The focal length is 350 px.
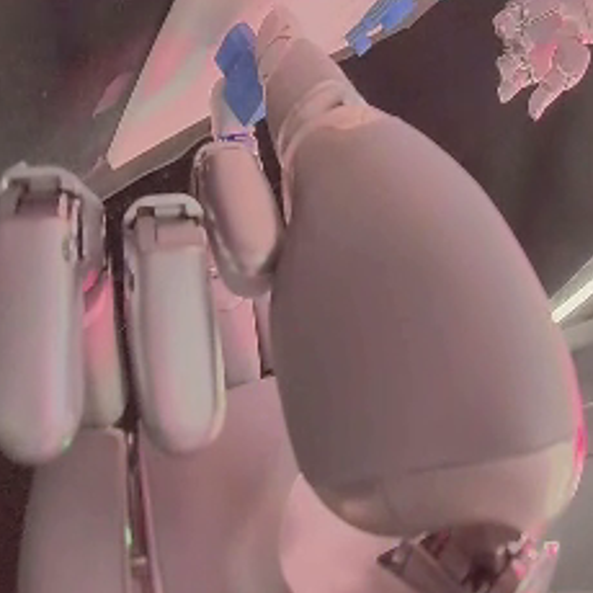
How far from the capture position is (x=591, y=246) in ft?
3.364

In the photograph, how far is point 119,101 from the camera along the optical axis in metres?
0.118

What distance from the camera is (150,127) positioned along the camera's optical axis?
0.154 meters

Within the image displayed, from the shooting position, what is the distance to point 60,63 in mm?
74

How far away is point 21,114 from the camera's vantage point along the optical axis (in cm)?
7.9

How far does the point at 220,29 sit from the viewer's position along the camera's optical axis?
10.8 centimetres

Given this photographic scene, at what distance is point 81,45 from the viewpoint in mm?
74

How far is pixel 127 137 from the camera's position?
14.3 centimetres

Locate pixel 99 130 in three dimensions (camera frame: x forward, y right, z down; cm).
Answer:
(12.5, -8.5, -5.1)

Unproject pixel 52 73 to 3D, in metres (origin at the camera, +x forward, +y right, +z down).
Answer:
(0.075, -0.071, -0.045)

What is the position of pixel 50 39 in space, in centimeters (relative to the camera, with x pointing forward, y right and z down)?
(6.4, -6.4, -4.6)

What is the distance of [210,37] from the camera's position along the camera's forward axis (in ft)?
0.361

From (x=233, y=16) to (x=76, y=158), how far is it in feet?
0.285
